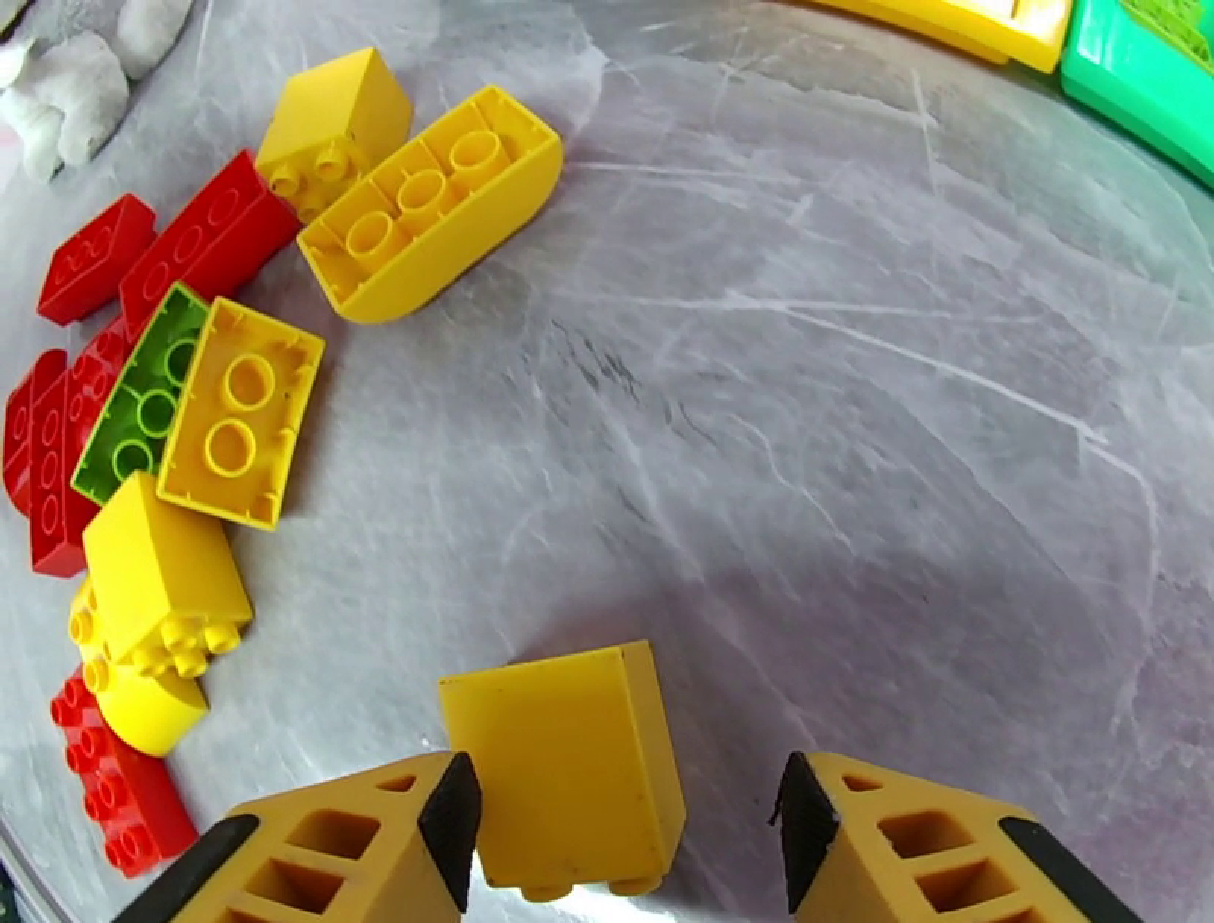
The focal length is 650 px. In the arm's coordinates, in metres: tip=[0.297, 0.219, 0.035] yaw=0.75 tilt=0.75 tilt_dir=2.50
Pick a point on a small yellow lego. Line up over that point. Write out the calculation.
Small yellow lego: at (569, 768)
Going straight down, the gripper lands at: (637, 785)
Error right in the picture ≈ -0.010 m
Error up in the picture ≈ 0.002 m
Picture right, in the arm's axes = (cos(yaw), sin(yaw)) = (cos(0.75), sin(0.75)) = (0.732, 0.682)
Picture up, in the arm's axes = (-sin(yaw), cos(yaw)) = (-0.682, 0.732)
Move = error right × picture right + error up × picture up = -0.010 × (0.732, 0.682) + 0.002 × (-0.682, 0.732) = (-0.009, -0.005) m
Target = tip + move = (0.297, 0.219) + (-0.009, -0.005) = (0.288, 0.214) m
Length of the move = √((-0.009)² + (-0.005)²) = 0.010 m
Already lined up (within 0.02 m)? 0.010 < 0.02, so yes
